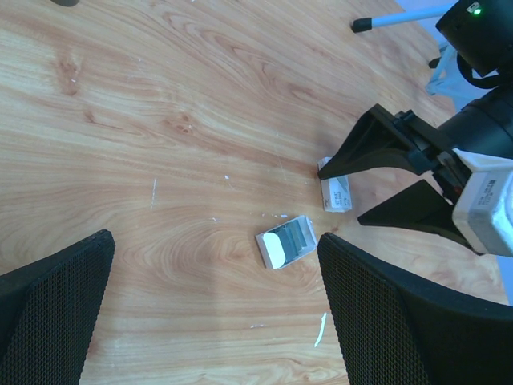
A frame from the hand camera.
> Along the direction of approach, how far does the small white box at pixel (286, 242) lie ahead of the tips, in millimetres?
77
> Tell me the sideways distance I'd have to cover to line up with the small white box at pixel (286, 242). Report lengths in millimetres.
right by 59
